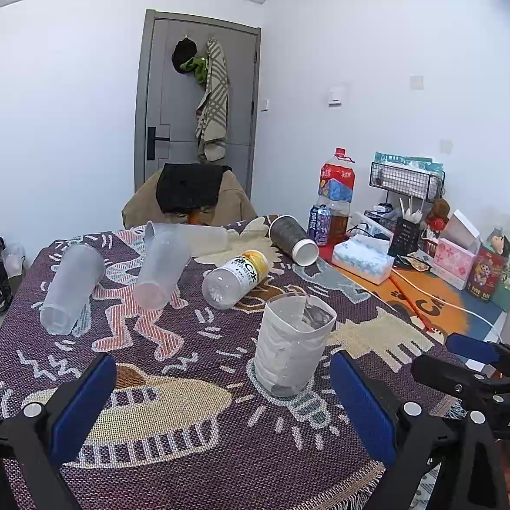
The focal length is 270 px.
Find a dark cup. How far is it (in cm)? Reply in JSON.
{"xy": [292, 239], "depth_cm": 59.5}
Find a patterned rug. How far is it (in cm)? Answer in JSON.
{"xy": [205, 470], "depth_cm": 19.3}
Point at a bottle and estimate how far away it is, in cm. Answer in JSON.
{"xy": [235, 279], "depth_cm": 40.6}
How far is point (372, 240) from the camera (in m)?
0.551
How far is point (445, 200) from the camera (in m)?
0.677
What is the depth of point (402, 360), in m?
0.318
